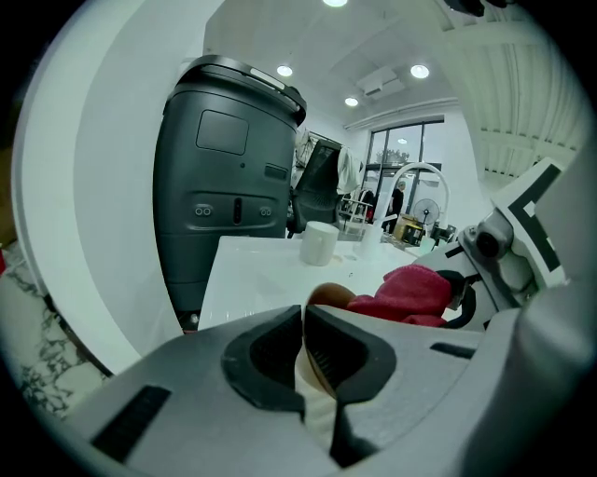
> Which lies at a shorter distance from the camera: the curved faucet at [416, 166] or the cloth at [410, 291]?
Pretty sure it's the cloth.
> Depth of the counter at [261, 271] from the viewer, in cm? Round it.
It's 27cm away.
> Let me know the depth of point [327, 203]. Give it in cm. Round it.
111cm, roughly.
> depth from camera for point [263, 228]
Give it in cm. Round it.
57cm.
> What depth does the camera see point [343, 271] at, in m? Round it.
The camera is 0.35m from point [343, 271].
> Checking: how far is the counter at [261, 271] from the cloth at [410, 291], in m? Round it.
~0.24m
